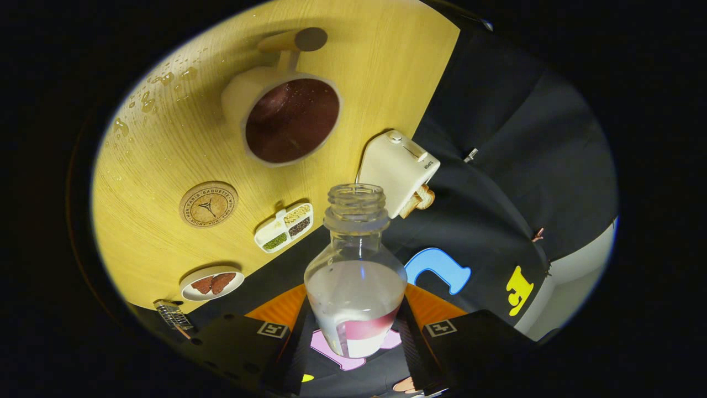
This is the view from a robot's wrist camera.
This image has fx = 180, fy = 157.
What depth would a depth sensor at the camera report for point (359, 187)?
Answer:
Approximately 9.1 cm
Which has more distance from the camera: point (489, 254) or the round cork coaster at pixel (208, 204)?
Answer:
Point (489, 254)
Report the depth value at the white toaster at pixel (399, 171).
Answer:
Approximately 38.3 cm
Tell me the distance from the viewpoint to point (379, 116).
Answer:
Approximately 35.9 cm
For this image, is point (300, 139) less than 20 cm away from the camera?
Answer:
Yes
What depth does the camera see point (278, 283) at?
Answer:
Approximately 54.0 cm
